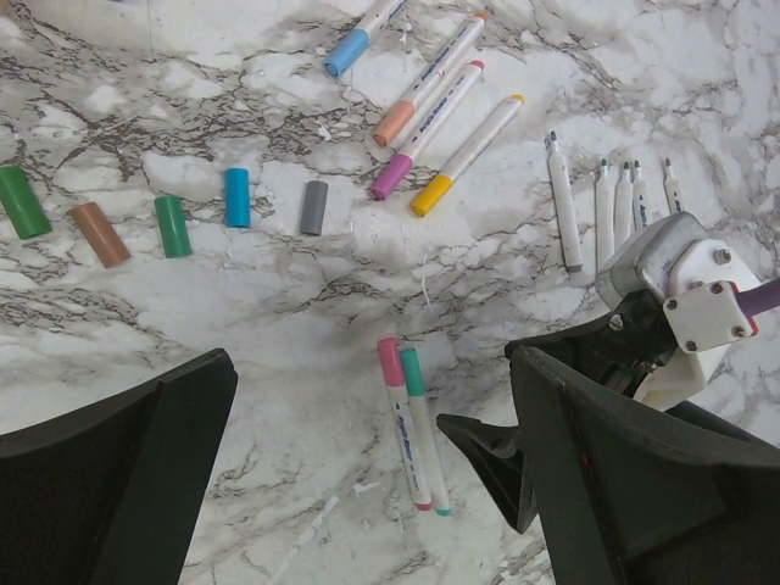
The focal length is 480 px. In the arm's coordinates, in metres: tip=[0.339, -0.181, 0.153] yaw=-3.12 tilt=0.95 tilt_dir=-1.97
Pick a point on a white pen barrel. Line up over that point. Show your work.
White pen barrel: pixel (478, 143)
Going straight down, the gripper lands at: (256, 325)
Gap right in the picture ≈ 0.147 m
Gap up in the picture ≈ 0.119 m
Picture right, in the arm's axes = (cos(yaw), sin(yaw)) = (cos(-3.12), sin(-3.12)) = (-1.000, -0.022)
Picture up, in the arm's axes = (-sin(yaw), cos(yaw)) = (0.022, -1.000)
Move = gap right × picture right + gap up × picture up = 0.147 × (-1.000, -0.022) + 0.119 × (0.022, -1.000) = (-0.144, -0.122) m
Target = tip + move = (0.339, -0.181) + (-0.144, -0.122) = (0.195, -0.303) m
Length of the move = √((-0.144)² + (-0.122)²) = 0.189 m
Lined up to begin with (within 0.02 m)? 0.189 ≥ 0.02, so no
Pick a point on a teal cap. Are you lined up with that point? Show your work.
Teal cap: pixel (412, 374)
Going straight down, the gripper lands at: (256, 325)
Gap right in the picture ≈ 0.099 m
Gap up in the picture ≈ -0.036 m
Picture right, in the arm's axes = (cos(yaw), sin(yaw)) = (cos(-3.12), sin(-3.12)) = (-1.000, -0.022)
Picture up, in the arm's axes = (-sin(yaw), cos(yaw)) = (0.022, -1.000)
Move = gap right × picture right + gap up × picture up = 0.099 × (-1.000, -0.022) + (-0.036) × (0.022, -1.000) = (-0.100, 0.034) m
Target = tip + move = (0.339, -0.181) + (-0.100, 0.034) = (0.239, -0.147) m
Length of the move = √((-0.100)² + 0.034²) = 0.106 m
Lined up (within 0.02 m)? 0.106 ≥ 0.02, so no
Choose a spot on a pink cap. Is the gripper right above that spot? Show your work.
Pink cap: pixel (396, 170)
Going straight down, the gripper lands at: (256, 325)
Gap right in the picture ≈ 0.083 m
Gap up in the picture ≈ 0.094 m
Picture right, in the arm's axes = (cos(yaw), sin(yaw)) = (cos(-3.12), sin(-3.12)) = (-1.000, -0.022)
Picture up, in the arm's axes = (-sin(yaw), cos(yaw)) = (0.022, -1.000)
Move = gap right × picture right + gap up × picture up = 0.083 × (-1.000, -0.022) + 0.094 × (0.022, -1.000) = (-0.081, -0.096) m
Target = tip + move = (0.339, -0.181) + (-0.081, -0.096) = (0.258, -0.277) m
Length of the move = √((-0.081)² + (-0.096)²) = 0.126 m
Lined up (within 0.02 m)? 0.126 ≥ 0.02, so no
